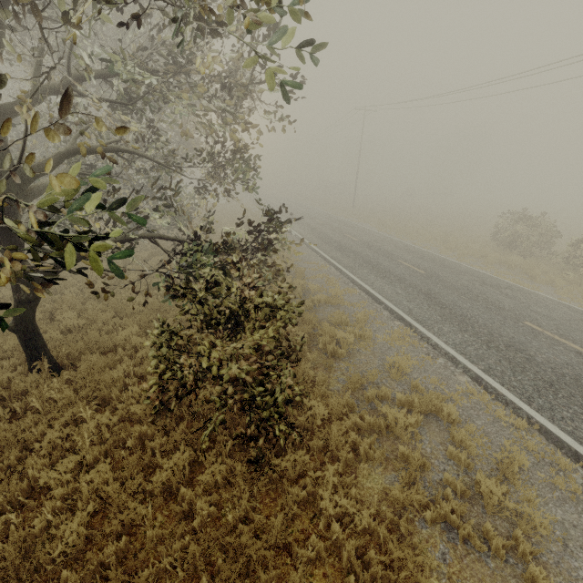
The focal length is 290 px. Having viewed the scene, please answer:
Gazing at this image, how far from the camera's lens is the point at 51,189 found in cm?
222

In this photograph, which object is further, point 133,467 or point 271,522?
point 133,467

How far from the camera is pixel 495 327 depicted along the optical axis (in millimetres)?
9445

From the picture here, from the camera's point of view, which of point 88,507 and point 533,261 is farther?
point 533,261

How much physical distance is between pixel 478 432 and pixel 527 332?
5209mm

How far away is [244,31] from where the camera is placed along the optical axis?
5.90 meters

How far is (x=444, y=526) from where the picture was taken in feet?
14.1

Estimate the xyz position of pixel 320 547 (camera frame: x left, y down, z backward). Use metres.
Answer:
(-0.39, 3.47, -3.95)

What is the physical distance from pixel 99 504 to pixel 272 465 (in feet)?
8.45

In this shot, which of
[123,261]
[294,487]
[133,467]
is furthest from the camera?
[123,261]

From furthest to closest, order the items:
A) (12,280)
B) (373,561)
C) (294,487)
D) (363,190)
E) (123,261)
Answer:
(363,190) → (123,261) → (294,487) → (373,561) → (12,280)

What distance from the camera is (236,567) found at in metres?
3.59

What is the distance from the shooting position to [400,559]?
404 cm

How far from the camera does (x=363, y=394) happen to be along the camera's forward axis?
22.3 ft

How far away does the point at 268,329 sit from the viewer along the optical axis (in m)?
5.08

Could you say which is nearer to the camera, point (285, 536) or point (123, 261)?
point (285, 536)

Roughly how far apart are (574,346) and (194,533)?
10691 millimetres

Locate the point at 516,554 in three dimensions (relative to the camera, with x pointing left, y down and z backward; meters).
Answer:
(-3.08, 3.60, -3.99)

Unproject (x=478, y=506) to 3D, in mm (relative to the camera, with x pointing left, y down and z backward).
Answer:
(-2925, 3366, -4555)

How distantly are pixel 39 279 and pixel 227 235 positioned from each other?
4.20 metres

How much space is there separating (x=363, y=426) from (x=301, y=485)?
1779 mm

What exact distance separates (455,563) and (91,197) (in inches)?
233
